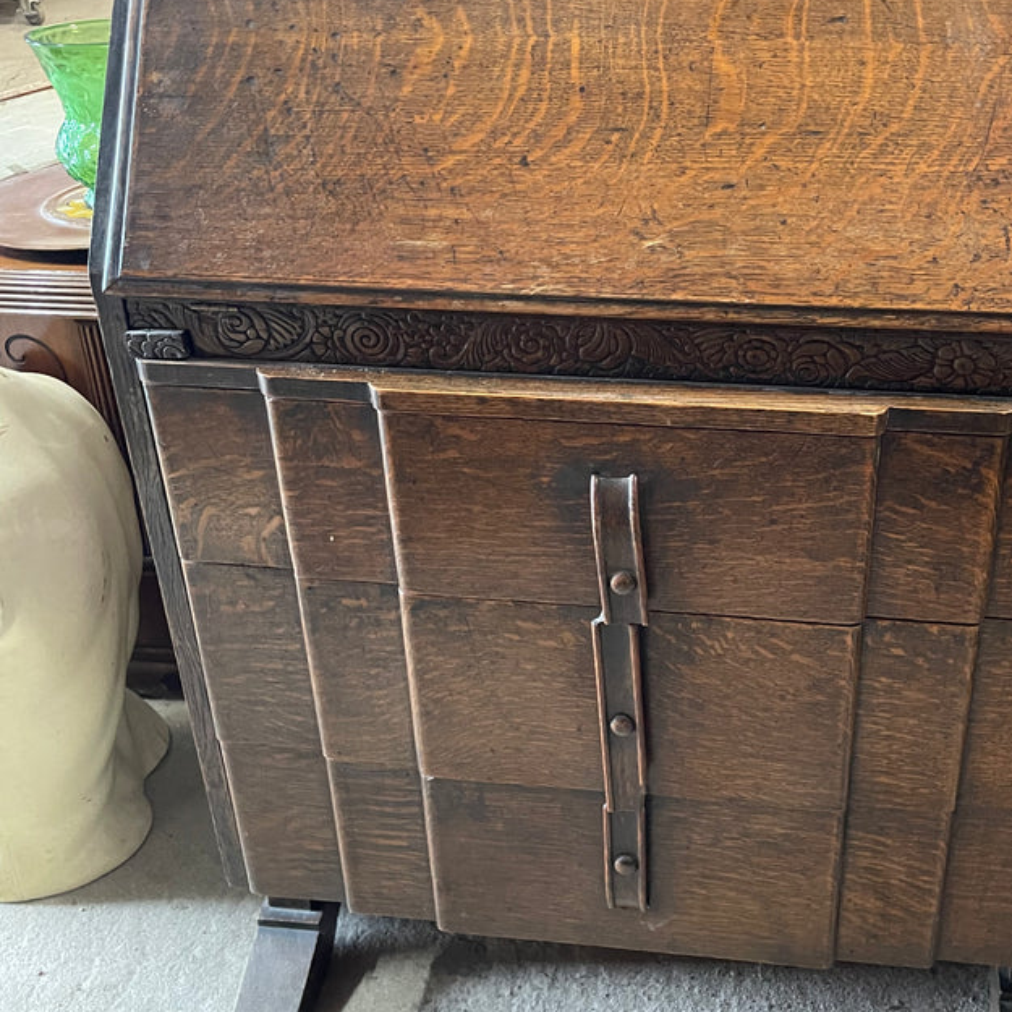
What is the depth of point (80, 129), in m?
1.577
